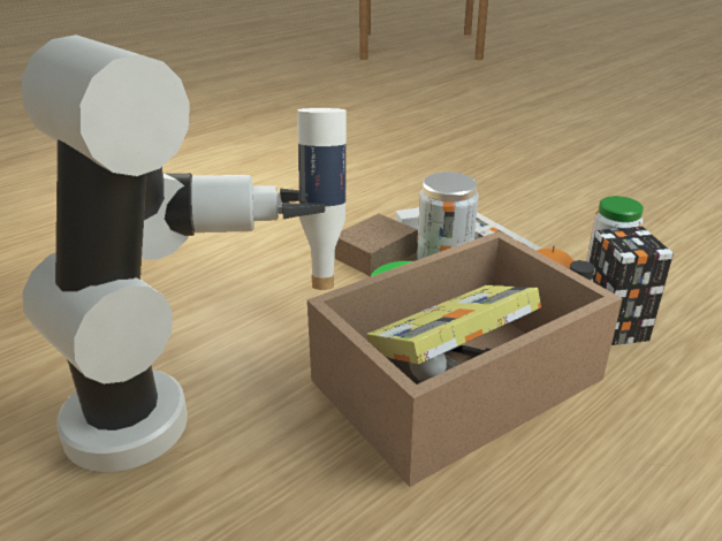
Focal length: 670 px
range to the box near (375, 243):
103.7 cm
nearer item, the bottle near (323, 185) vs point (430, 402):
Point (430, 402)
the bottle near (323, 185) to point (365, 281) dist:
13.1 cm
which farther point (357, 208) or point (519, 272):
Point (357, 208)
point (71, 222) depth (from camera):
60.3 cm
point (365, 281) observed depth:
79.6 cm
